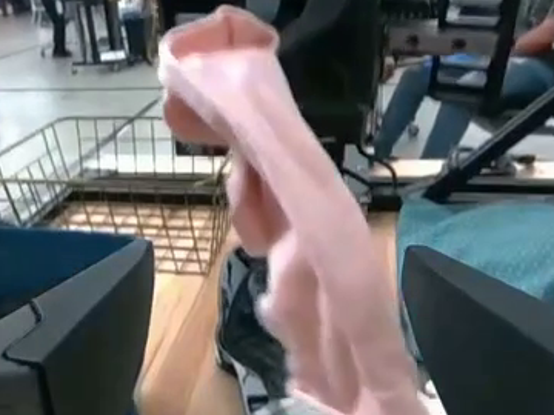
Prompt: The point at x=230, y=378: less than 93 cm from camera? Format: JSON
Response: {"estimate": true}

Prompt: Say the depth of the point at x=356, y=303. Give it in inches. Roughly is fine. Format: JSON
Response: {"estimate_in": 6}

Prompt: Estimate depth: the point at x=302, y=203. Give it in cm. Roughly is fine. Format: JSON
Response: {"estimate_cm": 16}

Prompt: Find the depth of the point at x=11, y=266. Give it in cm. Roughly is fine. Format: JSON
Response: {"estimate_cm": 39}

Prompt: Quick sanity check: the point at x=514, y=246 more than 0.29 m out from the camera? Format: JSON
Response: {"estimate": true}

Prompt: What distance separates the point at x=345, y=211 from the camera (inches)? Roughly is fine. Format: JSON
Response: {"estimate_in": 6}

